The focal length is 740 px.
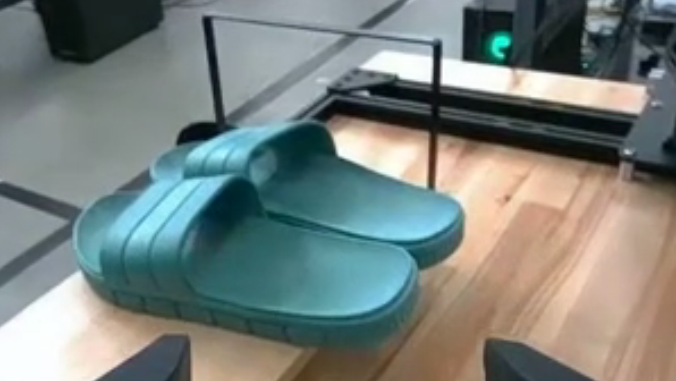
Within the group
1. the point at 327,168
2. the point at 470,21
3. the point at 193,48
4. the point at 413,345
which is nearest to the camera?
the point at 413,345

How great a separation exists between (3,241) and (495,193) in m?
2.030

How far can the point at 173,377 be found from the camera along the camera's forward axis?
89 mm

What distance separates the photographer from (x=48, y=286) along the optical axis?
2079 millimetres

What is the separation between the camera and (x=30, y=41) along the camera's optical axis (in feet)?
13.058

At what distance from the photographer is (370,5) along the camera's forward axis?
4.024m

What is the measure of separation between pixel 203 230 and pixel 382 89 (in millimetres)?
416

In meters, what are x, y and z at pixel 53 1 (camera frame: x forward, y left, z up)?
(3.552, 1.392, 0.921)

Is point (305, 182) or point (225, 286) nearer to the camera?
point (225, 286)

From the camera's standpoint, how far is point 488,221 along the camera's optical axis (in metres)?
0.657

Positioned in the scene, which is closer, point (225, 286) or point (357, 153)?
point (225, 286)

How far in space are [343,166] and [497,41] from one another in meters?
1.738

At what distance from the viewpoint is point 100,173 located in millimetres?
2646

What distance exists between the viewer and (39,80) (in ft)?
11.494

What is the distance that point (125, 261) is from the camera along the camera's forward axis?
48.8cm

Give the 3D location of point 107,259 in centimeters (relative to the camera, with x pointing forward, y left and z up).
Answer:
(49.9, 16.1, -4.8)

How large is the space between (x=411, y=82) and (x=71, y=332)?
0.516 meters

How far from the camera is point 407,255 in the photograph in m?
0.482

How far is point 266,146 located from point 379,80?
0.340 m

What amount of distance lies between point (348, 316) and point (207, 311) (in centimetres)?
10.2

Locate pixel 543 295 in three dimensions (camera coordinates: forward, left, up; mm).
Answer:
(567, -154, -81)

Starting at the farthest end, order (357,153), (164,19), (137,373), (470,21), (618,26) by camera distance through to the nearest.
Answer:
(164,19), (618,26), (470,21), (357,153), (137,373)

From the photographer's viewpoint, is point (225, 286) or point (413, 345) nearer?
point (225, 286)
